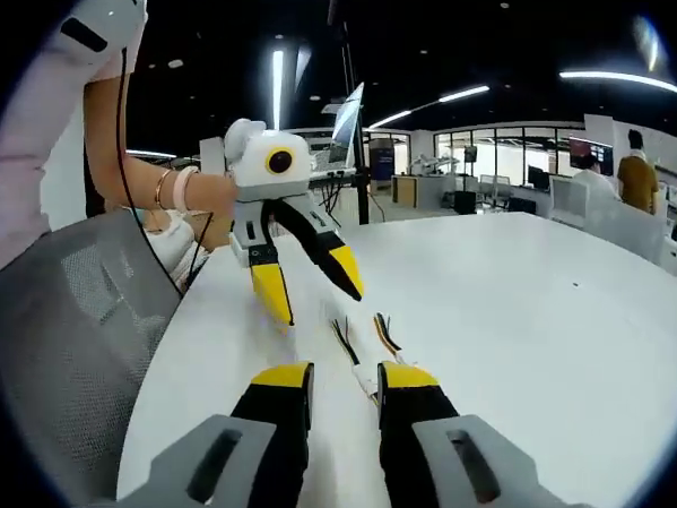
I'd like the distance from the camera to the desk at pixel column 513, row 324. 7.9 inches
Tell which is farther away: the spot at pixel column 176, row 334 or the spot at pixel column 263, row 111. the spot at pixel column 263, row 111
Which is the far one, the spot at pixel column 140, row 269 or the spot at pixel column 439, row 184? the spot at pixel column 439, row 184
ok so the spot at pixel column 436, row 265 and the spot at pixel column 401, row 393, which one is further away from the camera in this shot the spot at pixel column 436, row 265
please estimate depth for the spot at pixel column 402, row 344 7.9 inches
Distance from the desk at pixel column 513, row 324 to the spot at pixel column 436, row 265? 7.0 inches
